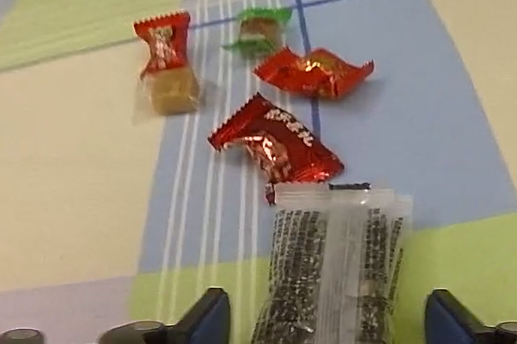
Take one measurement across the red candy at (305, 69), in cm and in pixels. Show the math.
Real size ≈ 4.7 cm
Edge pixels: (263, 61), (361, 81)
Apparent size = sqrt((361 - 263)^2 + (81 - 61)^2) = 100 px
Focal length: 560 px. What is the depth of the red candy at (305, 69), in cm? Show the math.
Depth = focal length * real size / apparent size = 560 * 4.7 / 100 = 26.3 cm
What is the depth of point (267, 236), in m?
0.211
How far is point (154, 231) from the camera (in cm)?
21.7
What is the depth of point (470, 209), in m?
0.209
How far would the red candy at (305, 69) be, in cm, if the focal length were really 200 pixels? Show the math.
Depth = focal length * real size / apparent size = 200 * 4.7 / 100 = 9.4 cm
